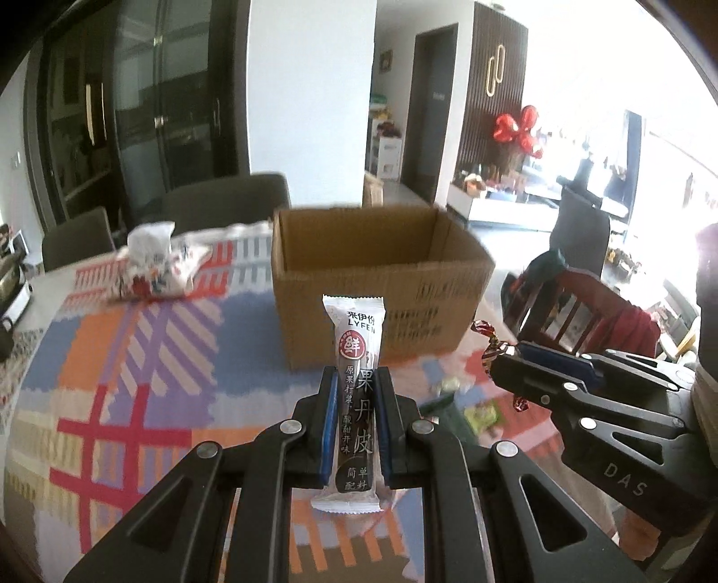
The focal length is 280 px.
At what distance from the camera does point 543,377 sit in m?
0.110

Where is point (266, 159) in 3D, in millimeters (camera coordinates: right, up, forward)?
(-438, 717, 1176)

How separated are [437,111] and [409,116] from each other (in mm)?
543

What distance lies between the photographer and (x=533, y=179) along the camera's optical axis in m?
2.312

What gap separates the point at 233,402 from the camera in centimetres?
29.0

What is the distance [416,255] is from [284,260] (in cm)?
20.0

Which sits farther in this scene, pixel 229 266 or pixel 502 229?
pixel 502 229

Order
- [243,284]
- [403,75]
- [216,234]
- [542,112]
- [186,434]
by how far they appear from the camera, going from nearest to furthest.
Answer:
[186,434] → [243,284] → [216,234] → [542,112] → [403,75]

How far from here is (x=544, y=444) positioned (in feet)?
0.836

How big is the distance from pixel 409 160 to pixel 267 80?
8.713ft

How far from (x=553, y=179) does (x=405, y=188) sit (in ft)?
6.367

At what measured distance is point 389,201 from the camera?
2843mm

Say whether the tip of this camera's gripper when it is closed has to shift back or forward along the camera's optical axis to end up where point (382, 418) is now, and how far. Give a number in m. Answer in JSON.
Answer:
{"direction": "back", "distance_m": 0.043}

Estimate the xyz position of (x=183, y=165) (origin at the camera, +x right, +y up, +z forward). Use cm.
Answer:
(-92.8, 75.4, 113.8)

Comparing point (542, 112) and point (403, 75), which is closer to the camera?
point (542, 112)

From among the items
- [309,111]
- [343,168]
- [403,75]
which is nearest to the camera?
[309,111]

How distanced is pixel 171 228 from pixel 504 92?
9.102 feet

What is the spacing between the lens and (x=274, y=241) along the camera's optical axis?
27.1 cm

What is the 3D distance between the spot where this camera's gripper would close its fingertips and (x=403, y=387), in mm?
211

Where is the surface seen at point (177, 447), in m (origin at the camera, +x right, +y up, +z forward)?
(-0.201, -0.162, 0.233)

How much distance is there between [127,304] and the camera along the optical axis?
15.49 inches

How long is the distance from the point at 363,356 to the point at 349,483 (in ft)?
0.185

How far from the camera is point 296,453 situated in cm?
7.1

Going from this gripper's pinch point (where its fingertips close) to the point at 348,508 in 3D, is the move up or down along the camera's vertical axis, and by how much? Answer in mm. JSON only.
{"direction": "down", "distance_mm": 53}

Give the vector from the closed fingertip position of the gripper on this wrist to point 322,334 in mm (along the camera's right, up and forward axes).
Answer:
(-35, 3, 157)

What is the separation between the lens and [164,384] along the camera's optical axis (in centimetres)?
29.1

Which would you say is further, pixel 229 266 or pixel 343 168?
pixel 343 168
